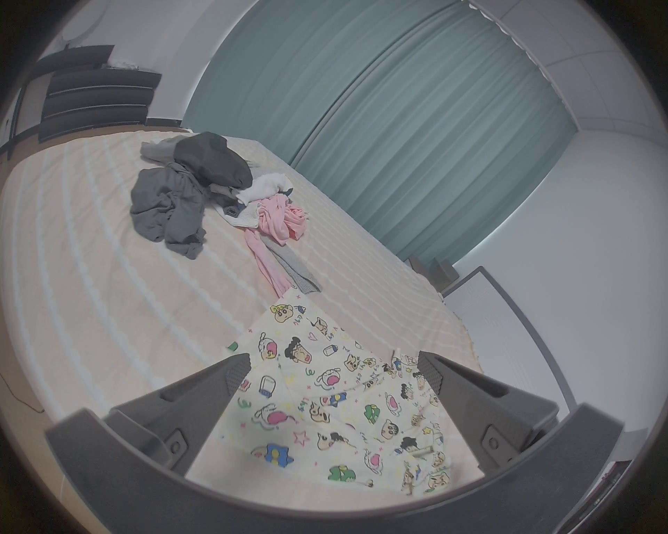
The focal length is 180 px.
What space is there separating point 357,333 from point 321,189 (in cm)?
130.9

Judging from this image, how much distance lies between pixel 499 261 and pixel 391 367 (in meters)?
1.406

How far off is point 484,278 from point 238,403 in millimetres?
1666

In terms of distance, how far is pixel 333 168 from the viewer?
4.452 ft

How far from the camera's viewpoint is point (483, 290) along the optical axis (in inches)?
44.47

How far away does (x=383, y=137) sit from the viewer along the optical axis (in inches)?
46.07

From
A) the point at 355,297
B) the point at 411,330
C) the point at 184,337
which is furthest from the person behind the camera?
the point at 411,330

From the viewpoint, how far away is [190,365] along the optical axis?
0.195 metres

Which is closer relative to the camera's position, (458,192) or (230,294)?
(230,294)

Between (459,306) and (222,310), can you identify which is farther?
(459,306)

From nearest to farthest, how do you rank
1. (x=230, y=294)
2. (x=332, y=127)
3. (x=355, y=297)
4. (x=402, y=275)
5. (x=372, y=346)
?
(x=230, y=294)
(x=372, y=346)
(x=355, y=297)
(x=402, y=275)
(x=332, y=127)

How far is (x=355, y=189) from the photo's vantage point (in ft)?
4.643

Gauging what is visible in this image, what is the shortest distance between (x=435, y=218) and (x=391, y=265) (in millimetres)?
718

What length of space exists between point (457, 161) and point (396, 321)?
53.89 inches

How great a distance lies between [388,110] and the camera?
41.70 inches

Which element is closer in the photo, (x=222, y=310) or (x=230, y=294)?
(x=222, y=310)

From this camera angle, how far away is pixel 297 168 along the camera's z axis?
1406 millimetres

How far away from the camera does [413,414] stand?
35.8cm

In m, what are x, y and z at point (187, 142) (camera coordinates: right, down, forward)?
(-0.340, -0.290, 0.291)

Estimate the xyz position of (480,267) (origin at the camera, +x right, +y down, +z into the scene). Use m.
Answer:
(1.260, 0.000, 1.283)

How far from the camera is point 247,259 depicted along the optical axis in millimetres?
402

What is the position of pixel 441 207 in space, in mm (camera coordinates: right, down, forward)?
(908, -507, 1333)

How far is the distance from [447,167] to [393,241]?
0.781 metres
